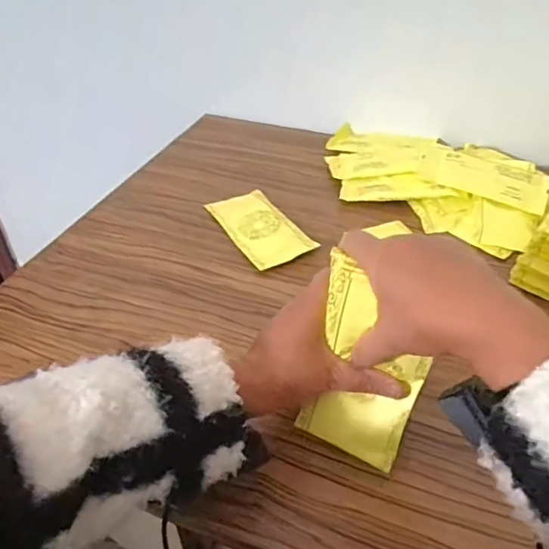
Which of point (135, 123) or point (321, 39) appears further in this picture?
point (321, 39)

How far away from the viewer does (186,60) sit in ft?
3.33

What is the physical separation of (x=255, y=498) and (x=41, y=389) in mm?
195

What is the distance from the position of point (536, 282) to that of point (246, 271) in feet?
1.09

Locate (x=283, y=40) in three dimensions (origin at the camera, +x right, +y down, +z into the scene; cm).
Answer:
(1.9, -50.8, 113.1)

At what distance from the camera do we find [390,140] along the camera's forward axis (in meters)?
0.89

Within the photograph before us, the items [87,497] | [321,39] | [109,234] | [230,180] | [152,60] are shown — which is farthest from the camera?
[321,39]

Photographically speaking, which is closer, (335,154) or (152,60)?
(335,154)

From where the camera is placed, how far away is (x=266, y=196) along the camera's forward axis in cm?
76.9

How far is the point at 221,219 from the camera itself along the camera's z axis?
0.72 meters

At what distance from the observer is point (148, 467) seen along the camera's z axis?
320 millimetres

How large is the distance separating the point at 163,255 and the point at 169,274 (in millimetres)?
41

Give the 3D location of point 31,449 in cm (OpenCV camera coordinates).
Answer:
(-13.5, 9.8, 29.0)

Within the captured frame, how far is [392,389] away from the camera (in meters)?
0.40

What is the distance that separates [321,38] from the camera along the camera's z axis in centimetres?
117.4

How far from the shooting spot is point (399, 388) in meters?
0.40

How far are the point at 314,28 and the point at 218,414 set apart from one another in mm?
1042

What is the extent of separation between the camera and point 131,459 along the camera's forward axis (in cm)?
31.4

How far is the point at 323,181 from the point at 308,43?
50.8cm

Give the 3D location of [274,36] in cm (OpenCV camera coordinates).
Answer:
(-0.1, -51.1, 111.9)

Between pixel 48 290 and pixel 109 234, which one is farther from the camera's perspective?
pixel 109 234

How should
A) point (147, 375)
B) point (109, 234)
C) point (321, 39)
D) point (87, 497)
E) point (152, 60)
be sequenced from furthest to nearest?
point (321, 39)
point (152, 60)
point (109, 234)
point (147, 375)
point (87, 497)

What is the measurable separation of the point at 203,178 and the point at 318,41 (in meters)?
0.56
